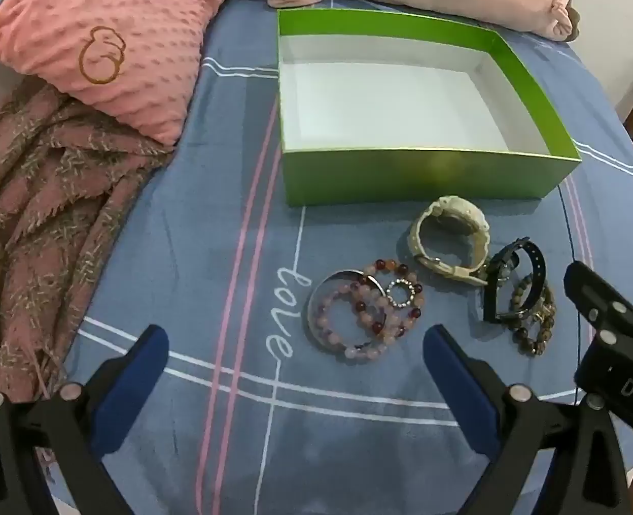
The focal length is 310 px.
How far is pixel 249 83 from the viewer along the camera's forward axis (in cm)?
30.4

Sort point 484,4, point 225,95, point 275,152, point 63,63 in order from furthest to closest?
point 484,4 → point 225,95 → point 275,152 → point 63,63

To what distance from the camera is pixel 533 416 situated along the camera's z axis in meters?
0.060

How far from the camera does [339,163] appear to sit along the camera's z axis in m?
0.199

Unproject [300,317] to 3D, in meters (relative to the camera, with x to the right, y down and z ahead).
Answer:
(-0.012, 0.044, 0.224)

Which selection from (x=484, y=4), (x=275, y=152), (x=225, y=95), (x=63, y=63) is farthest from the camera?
(x=484, y=4)

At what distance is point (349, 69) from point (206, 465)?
410 millimetres

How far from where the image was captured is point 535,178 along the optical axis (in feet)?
0.751

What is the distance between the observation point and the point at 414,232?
229 mm

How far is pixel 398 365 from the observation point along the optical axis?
0.703ft

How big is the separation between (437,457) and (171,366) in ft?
0.702

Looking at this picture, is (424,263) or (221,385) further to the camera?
(424,263)

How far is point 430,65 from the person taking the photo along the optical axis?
0.322 metres

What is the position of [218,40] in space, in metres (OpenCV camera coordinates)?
(-0.125, -0.287, 0.326)

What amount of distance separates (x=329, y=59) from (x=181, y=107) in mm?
182

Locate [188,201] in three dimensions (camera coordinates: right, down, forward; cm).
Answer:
(-11.1, -4.8, 25.2)

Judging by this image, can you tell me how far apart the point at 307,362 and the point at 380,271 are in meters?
0.088

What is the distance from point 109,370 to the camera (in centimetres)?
7.2

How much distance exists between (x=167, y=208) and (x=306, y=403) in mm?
196

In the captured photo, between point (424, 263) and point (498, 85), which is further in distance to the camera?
point (498, 85)

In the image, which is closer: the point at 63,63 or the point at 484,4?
the point at 63,63

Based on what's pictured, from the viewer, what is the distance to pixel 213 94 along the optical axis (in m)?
0.296

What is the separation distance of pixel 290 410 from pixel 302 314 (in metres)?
0.071
